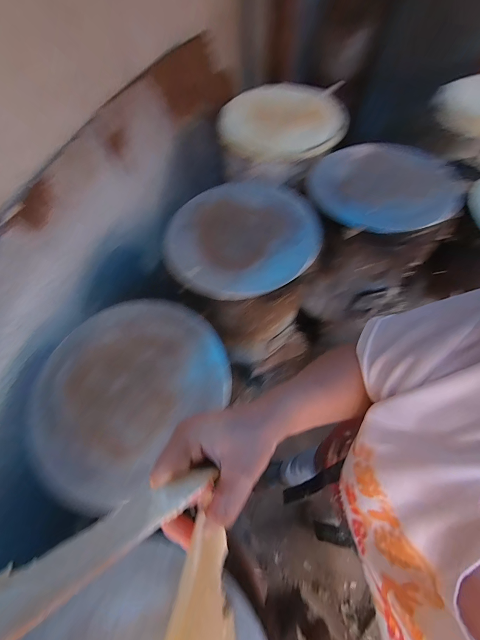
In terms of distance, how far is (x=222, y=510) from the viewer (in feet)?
0.62

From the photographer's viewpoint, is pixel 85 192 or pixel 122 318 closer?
pixel 122 318

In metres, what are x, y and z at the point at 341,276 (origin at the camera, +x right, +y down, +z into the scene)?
(0.311, -0.137, 0.871)

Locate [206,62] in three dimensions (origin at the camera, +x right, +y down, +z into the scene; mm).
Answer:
(-133, -960, 1023)

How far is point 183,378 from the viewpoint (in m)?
0.51

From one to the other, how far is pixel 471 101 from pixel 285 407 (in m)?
1.43

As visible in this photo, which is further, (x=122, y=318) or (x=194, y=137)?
(x=194, y=137)

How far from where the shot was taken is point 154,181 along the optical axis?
1.01m

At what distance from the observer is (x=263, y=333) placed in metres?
0.83

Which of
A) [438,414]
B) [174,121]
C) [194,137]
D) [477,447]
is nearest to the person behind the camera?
[477,447]

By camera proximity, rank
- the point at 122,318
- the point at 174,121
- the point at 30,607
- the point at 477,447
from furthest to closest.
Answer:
the point at 174,121, the point at 122,318, the point at 477,447, the point at 30,607

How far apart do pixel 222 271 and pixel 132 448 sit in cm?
41.0

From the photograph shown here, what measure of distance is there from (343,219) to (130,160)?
710mm

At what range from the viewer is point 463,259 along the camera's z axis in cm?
81.3

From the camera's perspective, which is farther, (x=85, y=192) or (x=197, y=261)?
(x=85, y=192)

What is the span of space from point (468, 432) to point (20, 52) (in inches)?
41.41

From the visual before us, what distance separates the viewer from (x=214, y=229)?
673 millimetres

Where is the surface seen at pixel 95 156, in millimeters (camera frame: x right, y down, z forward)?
(-423, -473, 773)

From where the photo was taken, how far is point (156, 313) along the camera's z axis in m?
0.55

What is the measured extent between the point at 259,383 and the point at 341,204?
870 mm

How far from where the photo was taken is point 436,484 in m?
0.20

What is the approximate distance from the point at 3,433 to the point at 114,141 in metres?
0.84

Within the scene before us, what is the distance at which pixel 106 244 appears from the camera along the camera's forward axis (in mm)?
846
